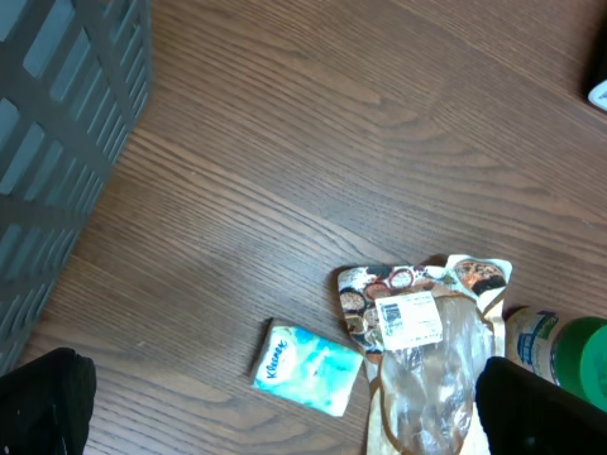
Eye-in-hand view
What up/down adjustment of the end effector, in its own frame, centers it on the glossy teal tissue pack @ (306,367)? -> The gripper's vertical error to the glossy teal tissue pack @ (306,367), expressed in its own frame, is 15.8 cm down.
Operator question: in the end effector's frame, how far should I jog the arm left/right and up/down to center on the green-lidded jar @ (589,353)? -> The in-plane displacement from the gripper axis to the green-lidded jar @ (589,353) amounts to 22.0 cm to the right and 13.4 cm down.
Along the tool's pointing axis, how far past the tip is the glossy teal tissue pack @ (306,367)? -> The glossy teal tissue pack @ (306,367) is 16.1 cm ahead.
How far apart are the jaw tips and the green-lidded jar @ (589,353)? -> 29.8 cm.
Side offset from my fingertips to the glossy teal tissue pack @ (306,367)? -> About 2.0 cm to the right.
